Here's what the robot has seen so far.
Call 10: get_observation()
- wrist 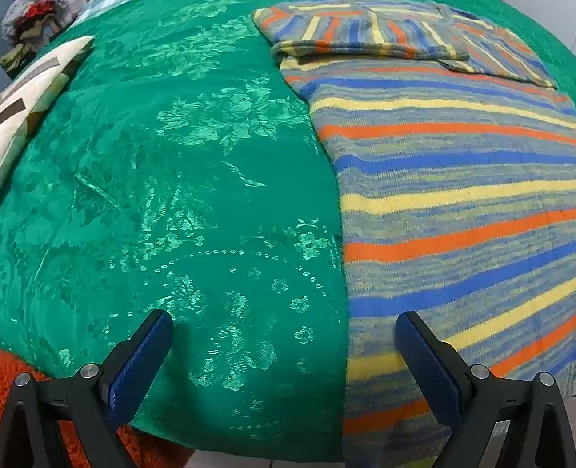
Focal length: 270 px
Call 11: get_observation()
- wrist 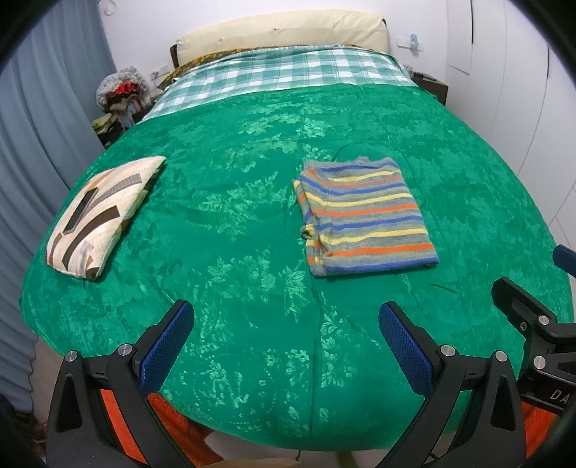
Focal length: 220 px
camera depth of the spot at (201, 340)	26.5 cm
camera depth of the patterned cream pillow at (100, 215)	38.8 cm
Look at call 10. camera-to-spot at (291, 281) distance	13.8 cm
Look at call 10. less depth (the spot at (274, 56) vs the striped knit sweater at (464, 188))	the striped knit sweater at (464, 188)
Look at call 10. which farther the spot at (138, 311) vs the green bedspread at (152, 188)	the green bedspread at (152, 188)
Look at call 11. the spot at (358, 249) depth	30.8 cm
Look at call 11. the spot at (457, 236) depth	30.9 cm
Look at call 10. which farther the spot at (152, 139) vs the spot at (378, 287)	the spot at (152, 139)
